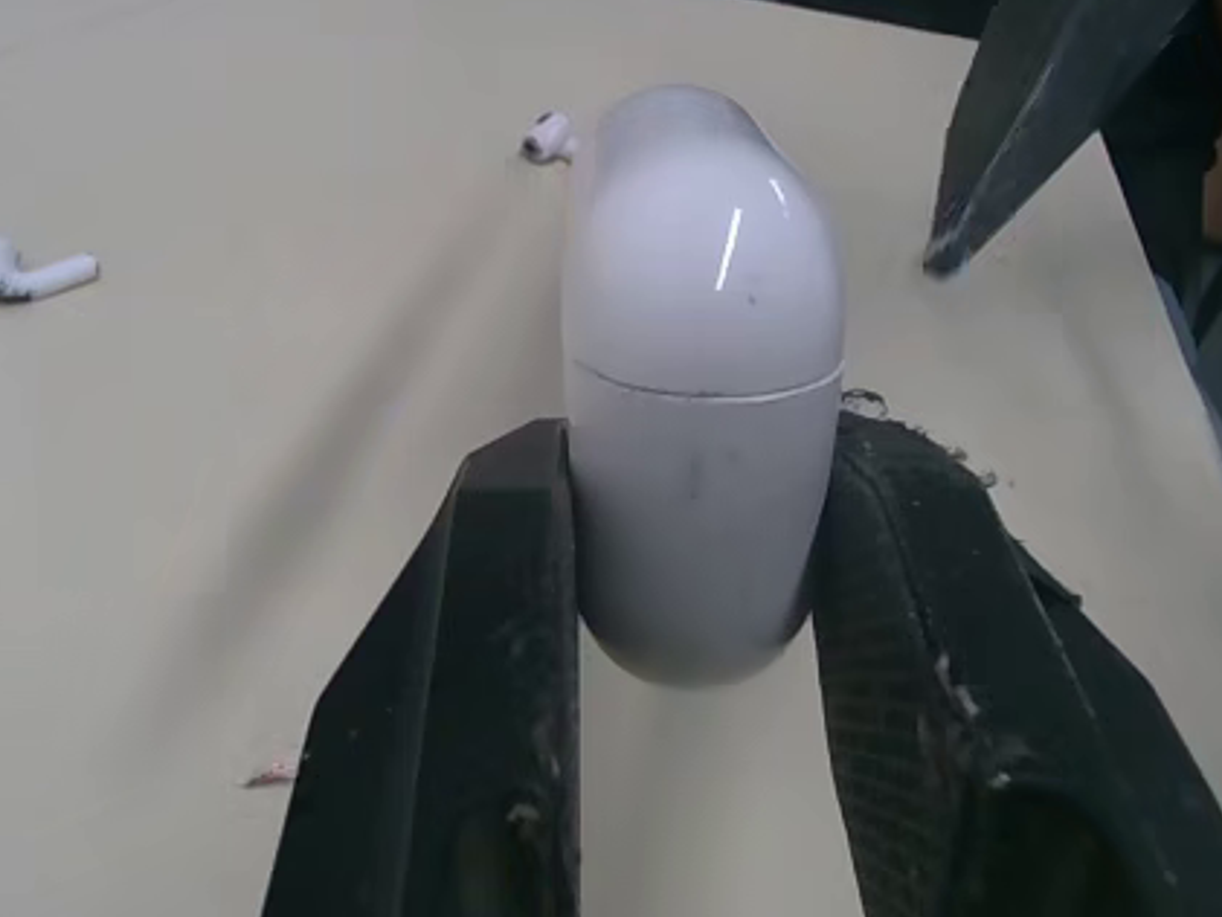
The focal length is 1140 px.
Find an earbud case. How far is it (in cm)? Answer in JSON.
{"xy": [698, 448], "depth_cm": 7.5}
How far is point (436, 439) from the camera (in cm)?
23.5
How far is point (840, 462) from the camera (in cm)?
8.2
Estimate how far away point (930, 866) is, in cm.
6.4
